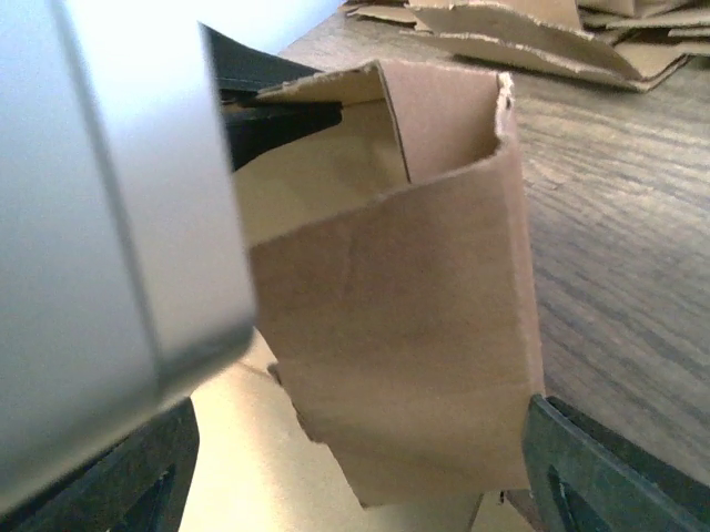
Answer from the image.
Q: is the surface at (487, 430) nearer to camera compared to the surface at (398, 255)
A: No
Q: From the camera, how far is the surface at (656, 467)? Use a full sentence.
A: In camera coordinates, the surface at (656, 467) has a depth of 6.3 cm.
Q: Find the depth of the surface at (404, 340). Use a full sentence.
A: The image puts the surface at (404, 340) at a depth of 9.7 cm.
